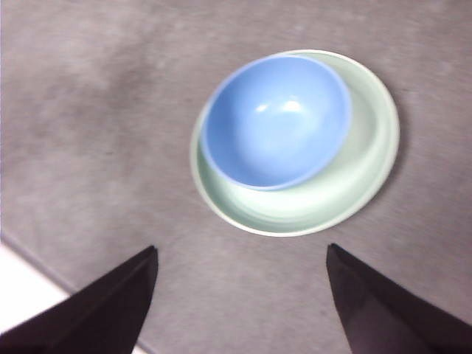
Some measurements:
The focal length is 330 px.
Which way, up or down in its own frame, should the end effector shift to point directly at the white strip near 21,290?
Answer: It's down.
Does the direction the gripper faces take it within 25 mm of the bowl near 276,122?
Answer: no
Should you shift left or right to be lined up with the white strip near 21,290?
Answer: I'd say left.
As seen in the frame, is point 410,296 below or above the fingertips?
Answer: In the frame, point 410,296 is below the fingertips.
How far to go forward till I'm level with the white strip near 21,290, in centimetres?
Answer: 21.7 cm ahead.
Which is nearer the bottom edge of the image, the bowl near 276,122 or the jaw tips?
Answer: The jaw tips are closer to the bottom edge than the bowl near 276,122.
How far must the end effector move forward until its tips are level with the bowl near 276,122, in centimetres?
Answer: Around 26.1 cm to go.
